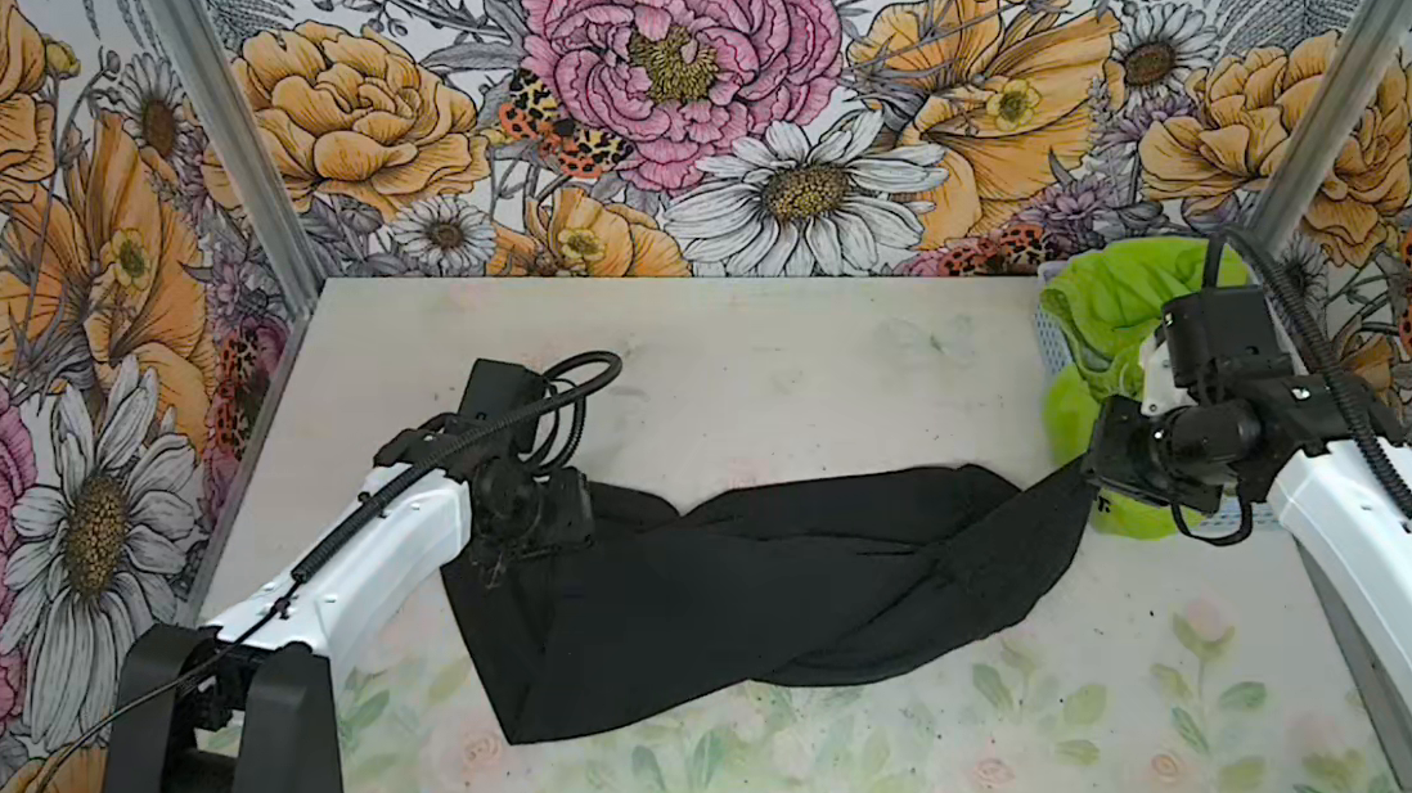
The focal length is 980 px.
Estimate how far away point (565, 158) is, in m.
1.133
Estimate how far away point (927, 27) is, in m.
1.010
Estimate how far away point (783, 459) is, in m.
1.078
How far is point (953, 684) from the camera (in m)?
0.909
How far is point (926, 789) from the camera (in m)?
0.847
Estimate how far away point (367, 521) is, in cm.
56.7
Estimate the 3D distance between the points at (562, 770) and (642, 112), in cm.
67.7
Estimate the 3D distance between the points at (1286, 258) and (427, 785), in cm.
111.0
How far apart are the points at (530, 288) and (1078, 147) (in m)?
0.696
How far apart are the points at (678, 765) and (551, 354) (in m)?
0.509
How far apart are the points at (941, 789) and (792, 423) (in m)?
0.427
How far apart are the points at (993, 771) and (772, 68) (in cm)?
72.6
